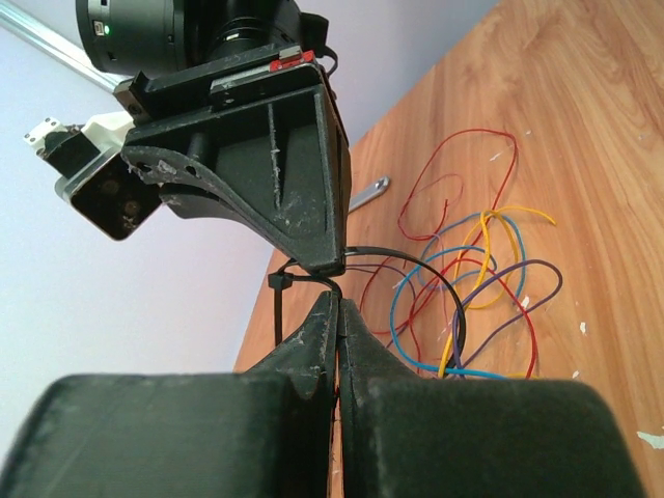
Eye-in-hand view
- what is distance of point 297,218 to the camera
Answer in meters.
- That's 0.155 meters.
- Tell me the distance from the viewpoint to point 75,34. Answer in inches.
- I'd say 29.4 inches.
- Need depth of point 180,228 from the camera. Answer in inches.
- Approximately 29.9 inches.
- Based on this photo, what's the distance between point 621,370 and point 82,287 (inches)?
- They're about 26.8 inches apart.
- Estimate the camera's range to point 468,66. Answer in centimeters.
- 50.0 centimeters.
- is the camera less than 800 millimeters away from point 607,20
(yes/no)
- Yes
